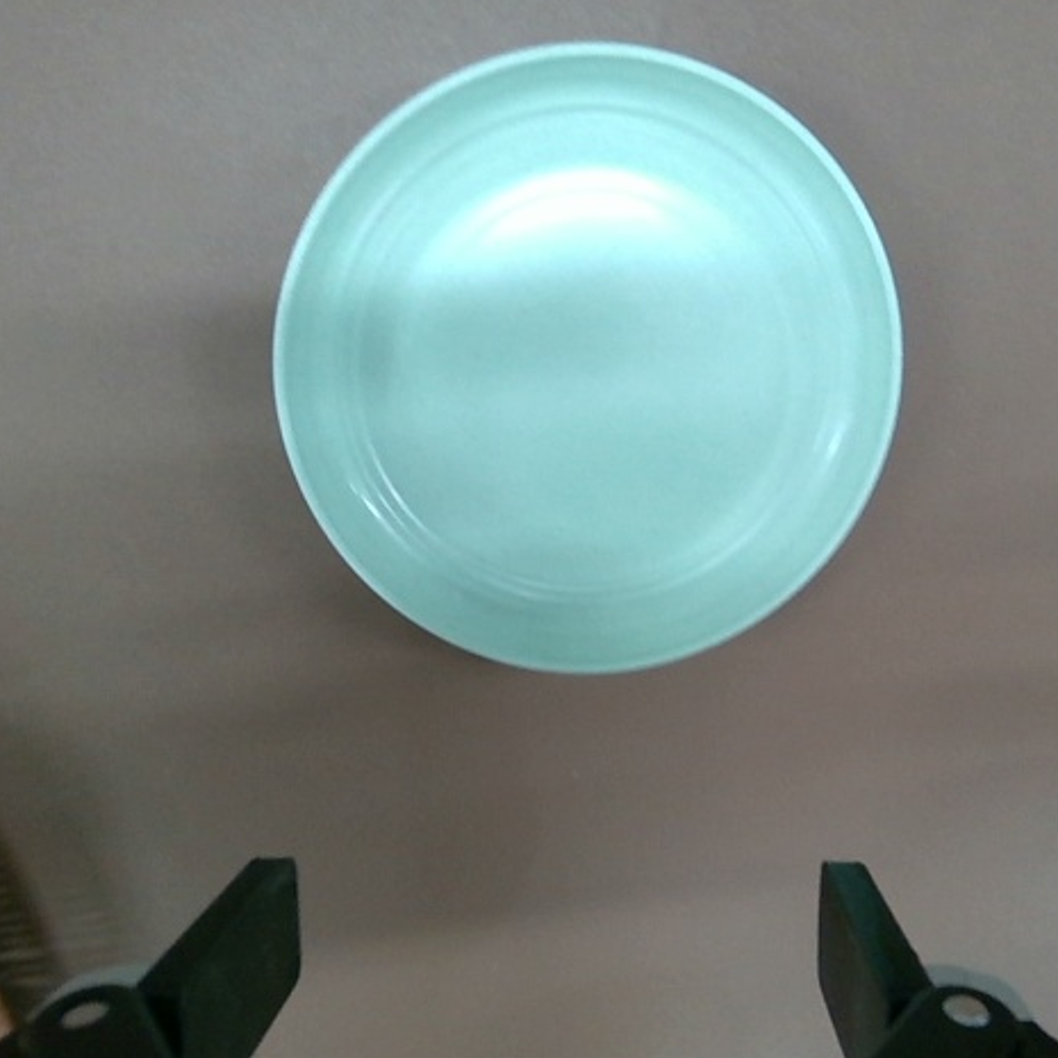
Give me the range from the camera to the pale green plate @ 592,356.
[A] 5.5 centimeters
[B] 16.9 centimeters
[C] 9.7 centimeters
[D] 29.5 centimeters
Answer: D
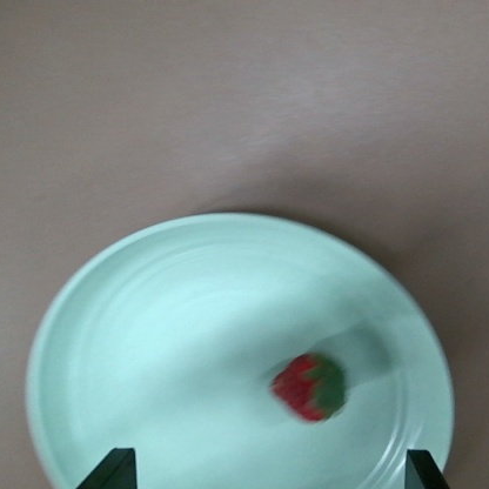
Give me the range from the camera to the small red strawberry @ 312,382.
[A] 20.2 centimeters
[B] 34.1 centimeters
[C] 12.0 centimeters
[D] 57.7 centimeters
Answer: A
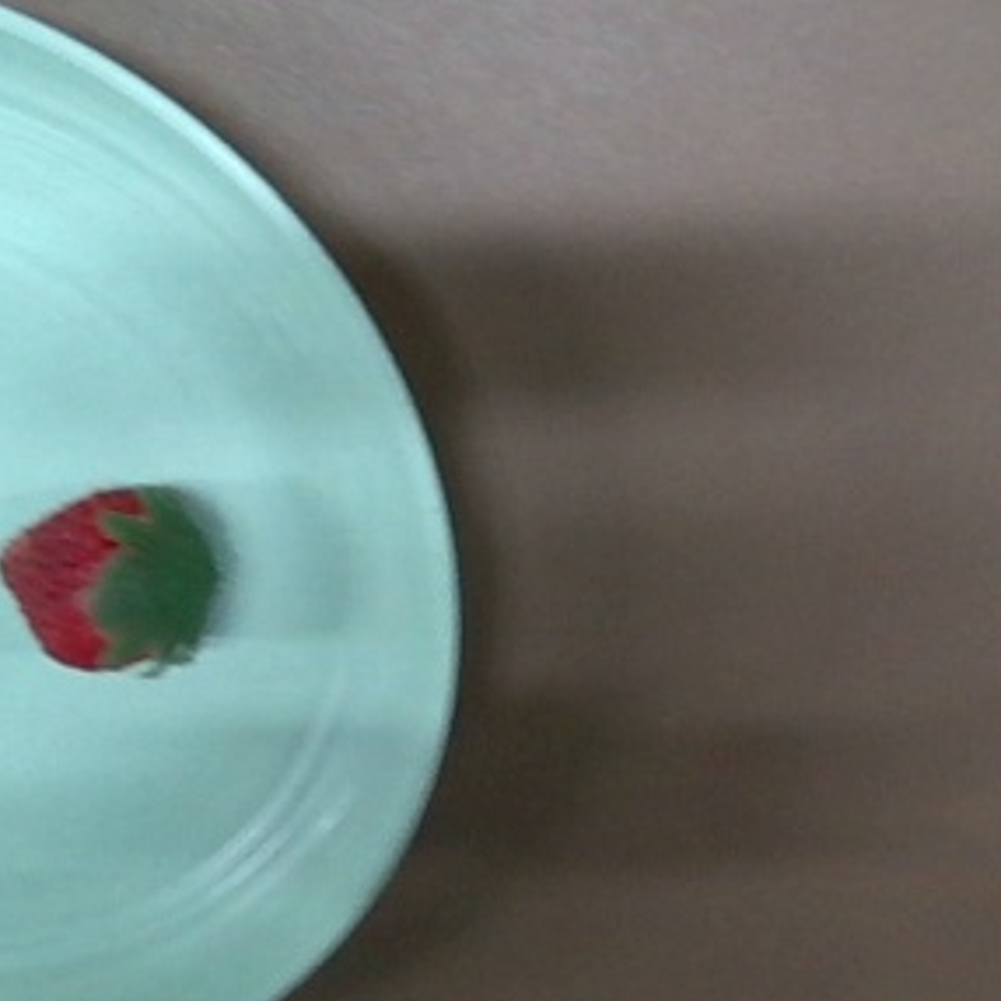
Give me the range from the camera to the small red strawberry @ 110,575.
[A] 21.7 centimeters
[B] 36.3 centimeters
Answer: A
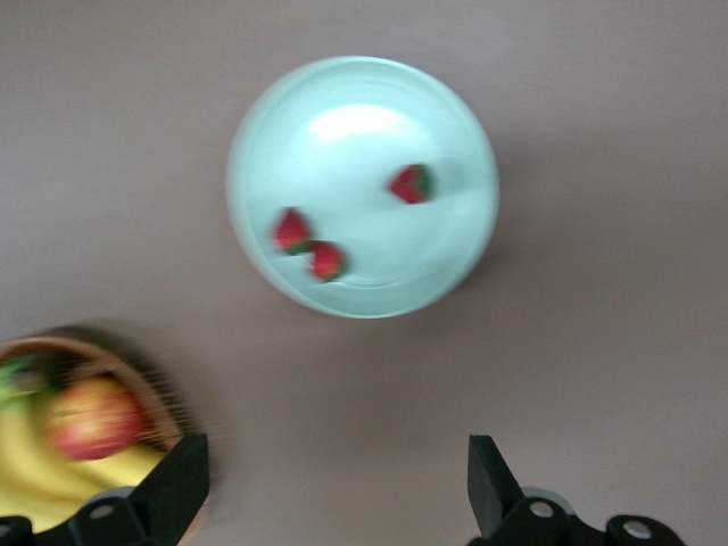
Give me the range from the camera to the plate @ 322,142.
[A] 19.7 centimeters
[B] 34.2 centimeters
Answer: B
